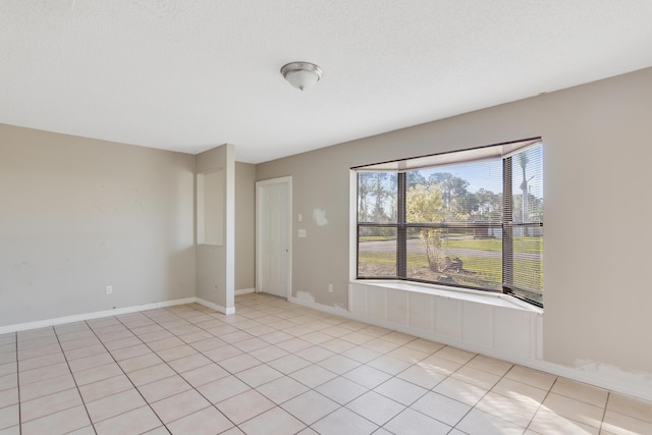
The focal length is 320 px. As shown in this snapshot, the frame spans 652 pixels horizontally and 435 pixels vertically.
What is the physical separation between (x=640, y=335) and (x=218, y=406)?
125 inches

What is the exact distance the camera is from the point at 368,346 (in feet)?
11.3

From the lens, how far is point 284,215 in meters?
5.69

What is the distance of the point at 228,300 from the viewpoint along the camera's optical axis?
15.1 feet

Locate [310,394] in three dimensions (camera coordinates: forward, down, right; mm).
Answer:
(2484, 1391, -124)

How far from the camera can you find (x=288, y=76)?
2383 millimetres

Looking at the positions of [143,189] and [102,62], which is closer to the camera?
[102,62]

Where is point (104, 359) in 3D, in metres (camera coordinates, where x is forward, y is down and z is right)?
(3.11, 1.39, -2.17)

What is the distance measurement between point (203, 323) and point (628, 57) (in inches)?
194

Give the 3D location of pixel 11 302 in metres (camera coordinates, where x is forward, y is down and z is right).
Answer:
(3.82, 1.02, -3.79)

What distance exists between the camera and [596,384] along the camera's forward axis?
8.36 ft

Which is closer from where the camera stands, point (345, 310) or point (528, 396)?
point (528, 396)

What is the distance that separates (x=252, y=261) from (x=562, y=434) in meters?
5.03

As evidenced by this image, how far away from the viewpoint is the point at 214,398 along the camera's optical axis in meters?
2.42

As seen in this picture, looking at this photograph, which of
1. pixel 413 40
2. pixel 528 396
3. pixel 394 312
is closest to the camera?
pixel 413 40

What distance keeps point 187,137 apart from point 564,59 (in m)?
4.11

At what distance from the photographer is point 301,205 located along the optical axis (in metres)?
5.25

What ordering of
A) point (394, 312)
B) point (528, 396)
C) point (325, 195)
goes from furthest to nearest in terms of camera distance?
point (325, 195) > point (394, 312) > point (528, 396)

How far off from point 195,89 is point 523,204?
3.36 meters

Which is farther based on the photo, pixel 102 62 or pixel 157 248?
pixel 157 248

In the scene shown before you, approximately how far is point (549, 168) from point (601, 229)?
25.1 inches

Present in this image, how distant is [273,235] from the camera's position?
232 inches

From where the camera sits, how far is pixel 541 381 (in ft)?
8.73
